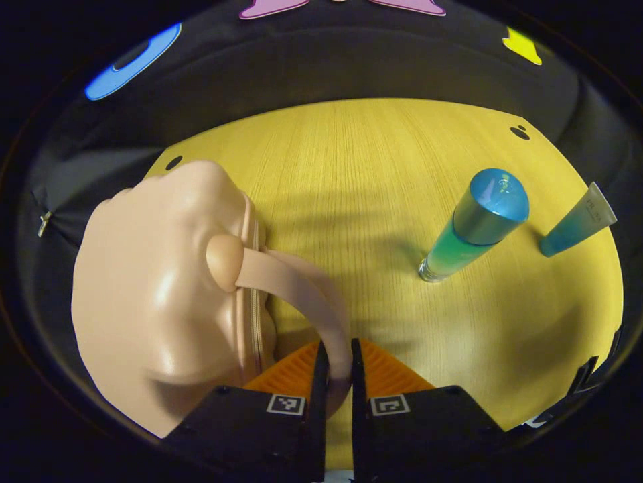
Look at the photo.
The yellow table at 367,174 is farther from the camera than the blue-capped green bottle at 475,225 by 7.7 inches.
Straight-line distance, the surface at 406,337 to the blue-capped green bottle at 475,225: 5.6 inches.
The scene depth at the surface at 491,128 is 11.4 inches.
Relative to the camera, the surface at 390,133 sits at a depth of 12.6 inches.
In the depth comparison of the surface at 406,337 and the surface at 395,86, the closer one is the surface at 406,337.
The actual distance between the yellow table at 367,174 and the surface at 269,261 is close to 8.8 inches.
